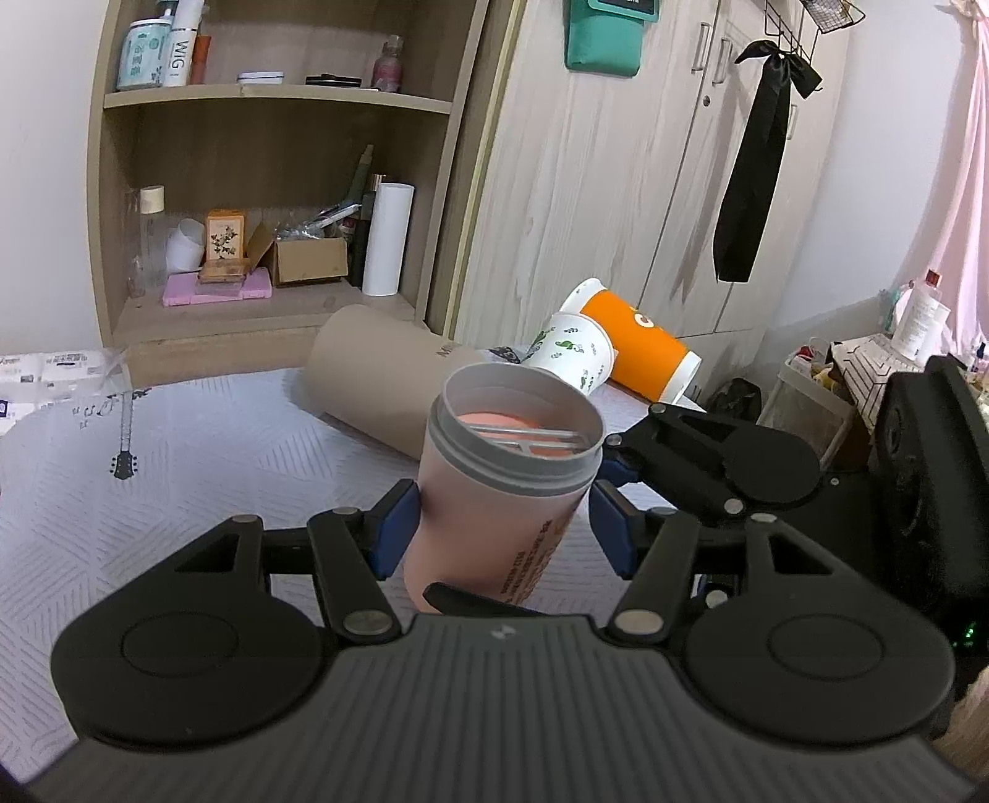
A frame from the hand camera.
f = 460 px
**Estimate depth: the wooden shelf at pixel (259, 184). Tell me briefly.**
Approximately 68.5 centimeters.

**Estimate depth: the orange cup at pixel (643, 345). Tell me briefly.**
Approximately 41.0 centimeters.

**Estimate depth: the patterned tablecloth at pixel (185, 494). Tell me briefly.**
Approximately 20.8 centimeters.

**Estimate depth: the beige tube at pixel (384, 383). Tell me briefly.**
Approximately 25.6 centimeters.

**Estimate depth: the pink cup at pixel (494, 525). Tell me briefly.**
Approximately 13.9 centimeters.

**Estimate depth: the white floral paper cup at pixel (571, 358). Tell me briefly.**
Approximately 34.3 centimeters.

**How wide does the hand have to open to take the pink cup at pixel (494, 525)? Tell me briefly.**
Something like 5.3 centimeters.

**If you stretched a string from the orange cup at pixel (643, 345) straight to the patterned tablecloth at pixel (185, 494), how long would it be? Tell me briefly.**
It comes to 37.9 centimeters.

